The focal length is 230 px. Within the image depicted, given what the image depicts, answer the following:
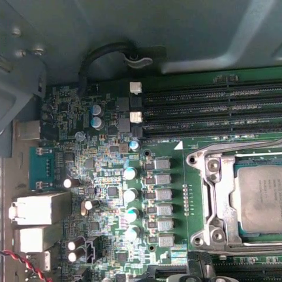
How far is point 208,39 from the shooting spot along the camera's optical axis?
0.14 meters

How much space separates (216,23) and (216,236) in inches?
5.10

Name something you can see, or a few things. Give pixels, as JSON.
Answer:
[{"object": "thin wire lever", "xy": [252, 147]}]

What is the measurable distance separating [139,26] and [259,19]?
0.06 metres

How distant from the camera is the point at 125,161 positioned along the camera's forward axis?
170 millimetres

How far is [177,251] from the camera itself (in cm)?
15.8

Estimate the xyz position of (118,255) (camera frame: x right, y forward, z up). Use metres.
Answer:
(-0.016, 0.163, -0.081)

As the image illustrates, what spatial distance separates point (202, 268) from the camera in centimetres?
11.7

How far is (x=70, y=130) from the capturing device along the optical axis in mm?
178

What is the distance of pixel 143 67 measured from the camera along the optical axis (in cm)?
16.2

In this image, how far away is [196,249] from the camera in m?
0.16

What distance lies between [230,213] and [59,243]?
12.2cm

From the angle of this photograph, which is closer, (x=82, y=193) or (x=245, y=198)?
(x=245, y=198)

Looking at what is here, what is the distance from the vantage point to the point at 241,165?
0.15 m

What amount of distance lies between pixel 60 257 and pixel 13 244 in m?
0.04

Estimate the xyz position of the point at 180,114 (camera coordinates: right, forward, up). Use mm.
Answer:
(29, 166, 19)

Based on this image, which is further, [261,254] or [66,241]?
[66,241]

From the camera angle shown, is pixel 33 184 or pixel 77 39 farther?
pixel 33 184
